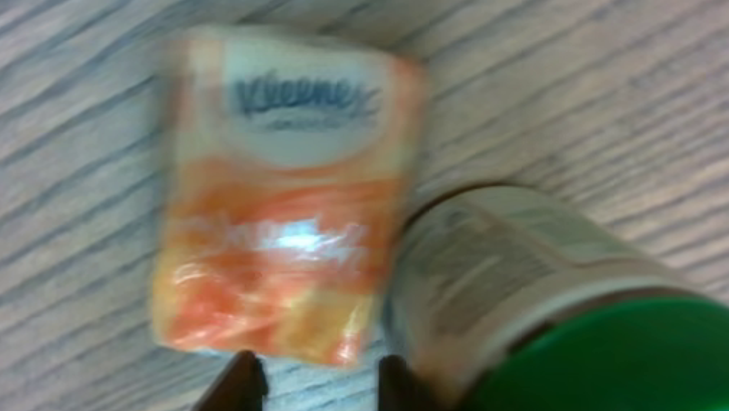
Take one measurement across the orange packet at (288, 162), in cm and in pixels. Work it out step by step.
Actual size ≈ 7.3 cm
Edge pixels: (270, 354), (301, 35)
Size in the image = √((301 - 270)² + (354 - 35)²) = 321 px
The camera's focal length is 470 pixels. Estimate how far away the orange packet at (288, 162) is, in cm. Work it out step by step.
Distance from the camera = focal length · actual size / size in the image = 470 · 7.3 / 321 = 10.7 cm
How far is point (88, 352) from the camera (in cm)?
13.8
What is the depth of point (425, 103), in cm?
12.4
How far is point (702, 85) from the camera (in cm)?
13.0
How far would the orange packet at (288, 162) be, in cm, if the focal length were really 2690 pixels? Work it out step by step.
Distance from the camera = focal length · actual size / size in the image = 2690 · 7.3 / 321 = 61.2 cm
